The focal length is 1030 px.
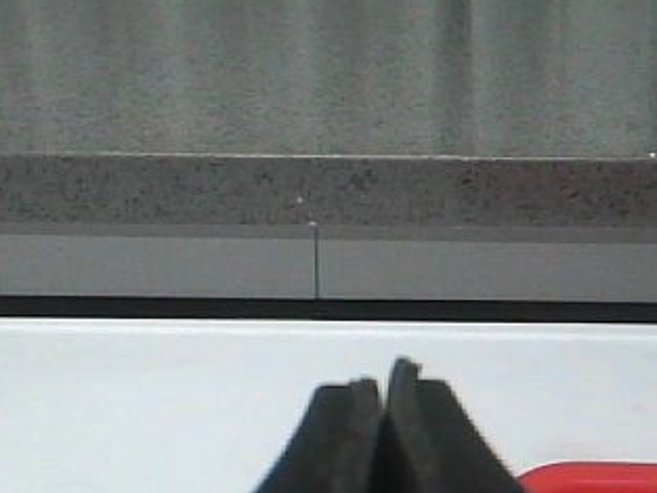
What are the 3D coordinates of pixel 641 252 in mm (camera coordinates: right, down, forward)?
(170, 3, 551)

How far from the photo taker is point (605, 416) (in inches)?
18.92

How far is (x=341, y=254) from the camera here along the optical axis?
566mm

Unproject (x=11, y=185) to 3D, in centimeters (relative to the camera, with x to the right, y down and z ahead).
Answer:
(-16.7, -3.2, 55.4)

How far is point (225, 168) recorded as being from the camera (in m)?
0.541

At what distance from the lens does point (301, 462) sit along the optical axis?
3.95 inches

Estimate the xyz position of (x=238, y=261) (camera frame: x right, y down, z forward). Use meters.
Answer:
(-0.050, 0.008, 0.573)

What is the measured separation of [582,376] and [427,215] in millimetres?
115

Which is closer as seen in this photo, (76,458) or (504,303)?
(76,458)

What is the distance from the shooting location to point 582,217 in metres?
0.535

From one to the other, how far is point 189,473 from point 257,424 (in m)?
0.044

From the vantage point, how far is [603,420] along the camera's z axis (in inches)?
18.77

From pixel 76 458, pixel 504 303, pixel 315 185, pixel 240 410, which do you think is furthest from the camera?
pixel 504 303

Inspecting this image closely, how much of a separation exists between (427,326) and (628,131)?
15.6cm

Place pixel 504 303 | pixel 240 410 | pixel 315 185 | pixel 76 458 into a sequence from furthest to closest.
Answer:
pixel 504 303
pixel 315 185
pixel 240 410
pixel 76 458

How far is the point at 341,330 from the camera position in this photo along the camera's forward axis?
1.843 feet

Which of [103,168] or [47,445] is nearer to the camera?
[47,445]

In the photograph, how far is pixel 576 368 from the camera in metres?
0.521

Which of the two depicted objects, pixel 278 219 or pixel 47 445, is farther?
pixel 278 219

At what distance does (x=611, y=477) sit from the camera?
0.385m

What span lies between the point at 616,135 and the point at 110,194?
0.275 meters

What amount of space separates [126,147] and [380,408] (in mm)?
455

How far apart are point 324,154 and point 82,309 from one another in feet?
0.560
